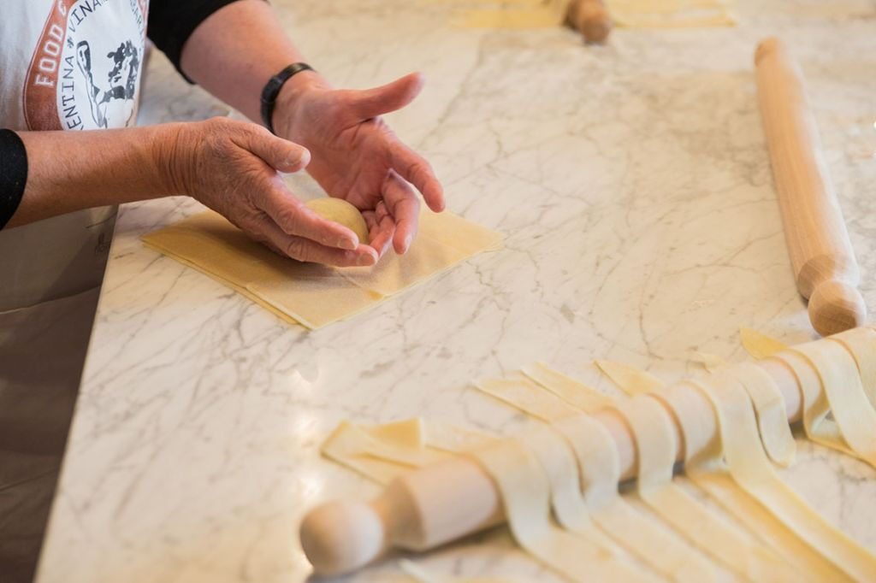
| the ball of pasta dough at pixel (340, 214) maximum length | 5.4 centimetres |
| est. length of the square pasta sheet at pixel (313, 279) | 27.0 centimetres |
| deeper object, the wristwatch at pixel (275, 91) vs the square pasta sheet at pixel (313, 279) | the wristwatch |
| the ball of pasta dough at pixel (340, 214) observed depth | 103.2 centimetres |
